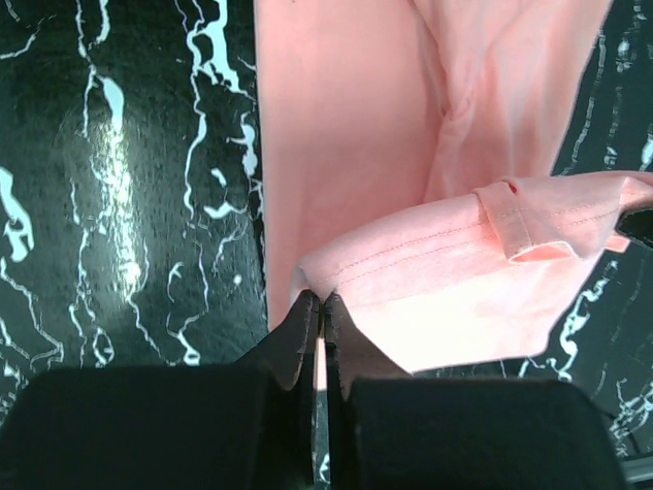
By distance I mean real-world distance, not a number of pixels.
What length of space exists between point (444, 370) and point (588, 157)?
0.20 m

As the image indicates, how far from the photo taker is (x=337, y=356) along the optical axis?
8.5 centimetres

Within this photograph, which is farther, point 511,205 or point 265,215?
point 265,215

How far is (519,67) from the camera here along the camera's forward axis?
9.45 inches

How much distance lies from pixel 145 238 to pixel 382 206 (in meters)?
0.15

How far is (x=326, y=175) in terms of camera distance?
245 millimetres

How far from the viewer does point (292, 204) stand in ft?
0.81

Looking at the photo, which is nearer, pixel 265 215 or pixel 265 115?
pixel 265 115

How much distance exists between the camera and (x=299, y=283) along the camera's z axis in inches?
6.30

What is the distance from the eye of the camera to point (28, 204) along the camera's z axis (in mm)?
215

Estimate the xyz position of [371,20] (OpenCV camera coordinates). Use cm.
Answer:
(2.4, -12.1, 21.6)

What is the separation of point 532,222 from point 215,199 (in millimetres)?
169

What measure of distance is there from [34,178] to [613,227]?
0.30 metres

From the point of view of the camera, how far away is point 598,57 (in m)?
0.26

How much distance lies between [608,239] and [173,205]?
232 mm

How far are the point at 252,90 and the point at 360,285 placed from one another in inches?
5.06

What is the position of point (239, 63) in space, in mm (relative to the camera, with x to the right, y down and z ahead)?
(-46, -96, 213)

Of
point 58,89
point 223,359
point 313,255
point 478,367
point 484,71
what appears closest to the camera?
point 313,255

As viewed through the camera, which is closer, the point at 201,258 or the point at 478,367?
the point at 201,258

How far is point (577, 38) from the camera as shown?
24.3 cm

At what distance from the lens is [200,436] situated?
0.100 feet

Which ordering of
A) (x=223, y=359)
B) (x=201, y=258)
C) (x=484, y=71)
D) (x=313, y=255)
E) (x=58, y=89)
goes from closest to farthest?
(x=313, y=255) < (x=58, y=89) < (x=484, y=71) < (x=201, y=258) < (x=223, y=359)

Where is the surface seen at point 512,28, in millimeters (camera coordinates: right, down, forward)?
(104, -121, 224)
